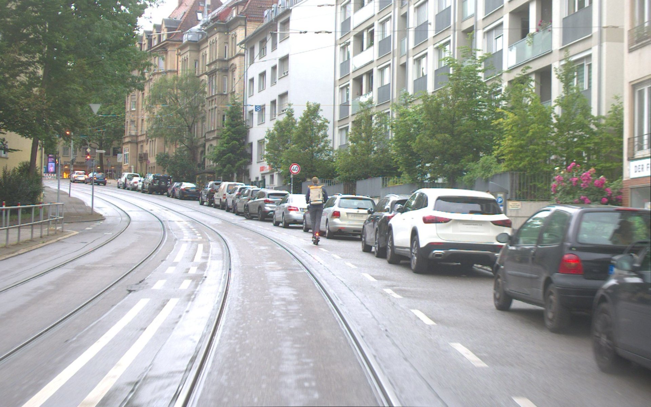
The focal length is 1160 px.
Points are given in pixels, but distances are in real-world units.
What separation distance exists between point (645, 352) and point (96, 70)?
5855cm

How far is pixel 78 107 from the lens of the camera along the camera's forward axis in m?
56.3

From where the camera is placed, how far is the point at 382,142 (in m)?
55.9

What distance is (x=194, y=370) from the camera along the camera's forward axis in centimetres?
964

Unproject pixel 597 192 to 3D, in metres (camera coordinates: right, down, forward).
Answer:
(7.05, -0.19, 29.84)

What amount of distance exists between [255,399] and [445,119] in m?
34.2

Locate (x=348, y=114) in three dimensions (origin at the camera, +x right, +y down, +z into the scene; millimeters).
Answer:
(1716, -5775, 79811)

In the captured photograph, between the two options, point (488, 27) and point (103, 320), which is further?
point (488, 27)

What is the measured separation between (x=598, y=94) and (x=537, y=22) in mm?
12309

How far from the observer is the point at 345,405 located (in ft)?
26.7

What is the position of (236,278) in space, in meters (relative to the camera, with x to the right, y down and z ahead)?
(-1.38, 1.26, 18.44)

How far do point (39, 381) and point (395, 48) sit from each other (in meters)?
61.0

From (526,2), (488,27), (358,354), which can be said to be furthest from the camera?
(488,27)

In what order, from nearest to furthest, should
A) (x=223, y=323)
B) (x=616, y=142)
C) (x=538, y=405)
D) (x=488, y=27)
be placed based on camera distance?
(x=538, y=405) < (x=223, y=323) < (x=616, y=142) < (x=488, y=27)

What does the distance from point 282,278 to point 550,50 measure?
2723 cm

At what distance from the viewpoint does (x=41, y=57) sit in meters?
56.3

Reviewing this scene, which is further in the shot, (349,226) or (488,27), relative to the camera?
(488,27)

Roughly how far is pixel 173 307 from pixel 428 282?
6038mm

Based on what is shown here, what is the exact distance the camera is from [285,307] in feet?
48.0

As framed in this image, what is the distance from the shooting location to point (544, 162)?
3654 centimetres

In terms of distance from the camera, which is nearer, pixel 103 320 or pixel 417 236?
pixel 103 320

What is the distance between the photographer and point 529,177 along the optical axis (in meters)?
36.6

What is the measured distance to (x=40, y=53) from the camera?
55946 mm
